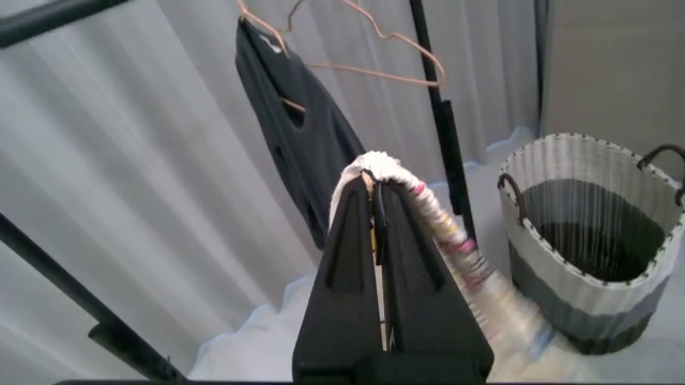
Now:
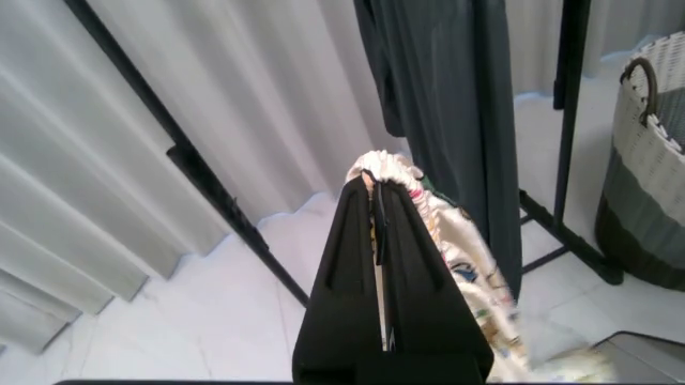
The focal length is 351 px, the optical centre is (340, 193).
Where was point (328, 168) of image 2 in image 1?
[267, 285]
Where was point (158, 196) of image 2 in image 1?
[79, 345]
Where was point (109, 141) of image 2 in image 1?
[18, 298]
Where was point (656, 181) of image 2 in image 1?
[544, 271]
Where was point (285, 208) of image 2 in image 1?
[226, 328]
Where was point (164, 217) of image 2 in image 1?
[86, 368]
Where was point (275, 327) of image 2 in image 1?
out of view
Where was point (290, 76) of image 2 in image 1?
[218, 201]
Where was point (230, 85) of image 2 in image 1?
[157, 218]
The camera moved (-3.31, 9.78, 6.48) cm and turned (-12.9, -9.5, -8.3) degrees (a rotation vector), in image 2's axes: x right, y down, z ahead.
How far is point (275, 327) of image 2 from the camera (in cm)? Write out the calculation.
Match in image 1: out of view, so can't triangulate
Depth by eye ≈ 112.2 cm
